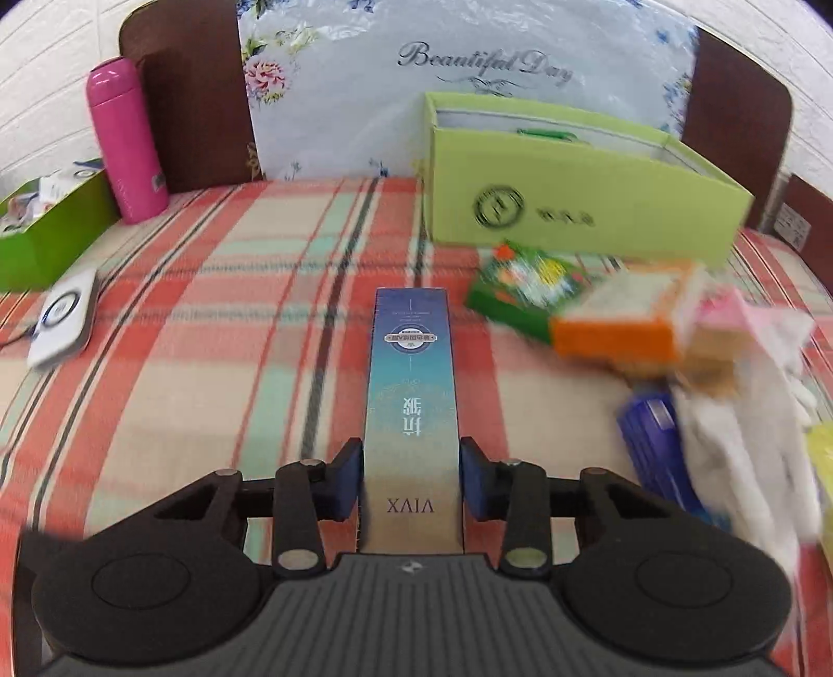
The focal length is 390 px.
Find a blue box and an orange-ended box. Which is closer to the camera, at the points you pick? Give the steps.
Blue box: at (412, 509), depth ≈ 12.1 cm
Orange-ended box: at (638, 316), depth ≈ 15.5 cm
Comparison: 12.1 < 15.5
Closer: blue box
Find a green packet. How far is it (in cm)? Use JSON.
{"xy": [525, 285], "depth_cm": 21.8}
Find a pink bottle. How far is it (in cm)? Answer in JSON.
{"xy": [134, 196], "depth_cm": 31.9}
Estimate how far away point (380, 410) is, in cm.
14.7
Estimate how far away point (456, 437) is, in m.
0.14
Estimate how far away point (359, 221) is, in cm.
29.8
